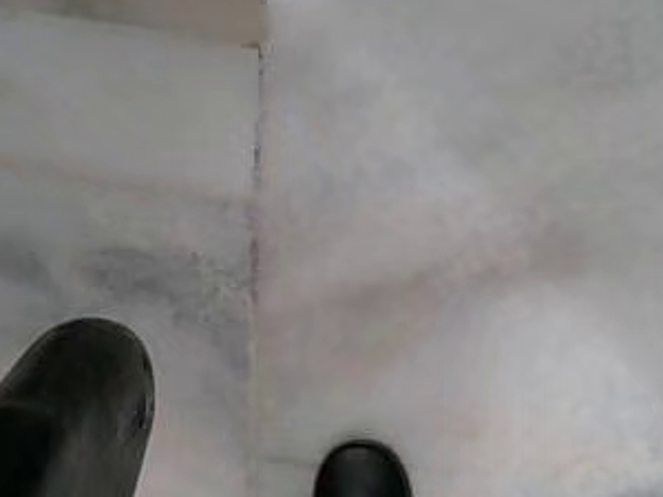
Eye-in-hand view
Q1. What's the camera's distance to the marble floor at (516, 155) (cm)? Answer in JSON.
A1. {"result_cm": 64}

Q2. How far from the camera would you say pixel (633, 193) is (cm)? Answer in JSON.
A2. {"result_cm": 63}

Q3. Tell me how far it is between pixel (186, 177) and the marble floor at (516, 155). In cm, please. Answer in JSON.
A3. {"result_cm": 24}

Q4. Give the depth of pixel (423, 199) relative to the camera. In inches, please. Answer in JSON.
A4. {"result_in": 25}

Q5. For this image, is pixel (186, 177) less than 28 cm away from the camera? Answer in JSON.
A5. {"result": false}

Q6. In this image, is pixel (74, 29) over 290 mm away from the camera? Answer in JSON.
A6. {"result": true}

